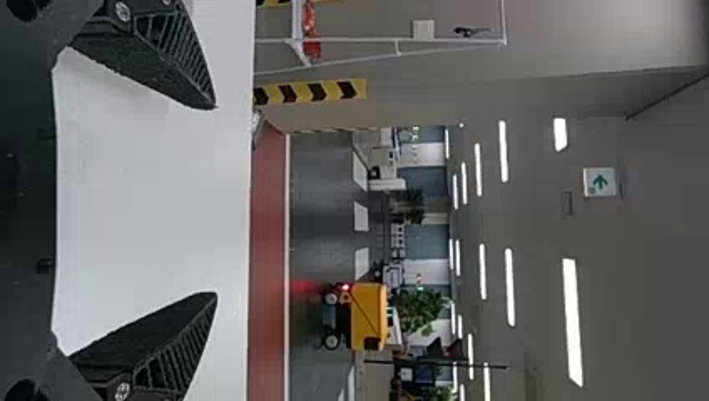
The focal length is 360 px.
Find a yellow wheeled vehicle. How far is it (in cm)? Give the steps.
Position in the image: (355, 303)
Opposite edges: (355, 283), (355, 348)
Span in the image = 348 − 283 = 65 px
Physical span ≈ 72.9 cm
Distance = focal length × physical span / span in the image = 360 × 72.9 / 65 = 403.8 cm
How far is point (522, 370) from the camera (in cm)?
556.7
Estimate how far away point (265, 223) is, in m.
2.95
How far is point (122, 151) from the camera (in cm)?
33.0
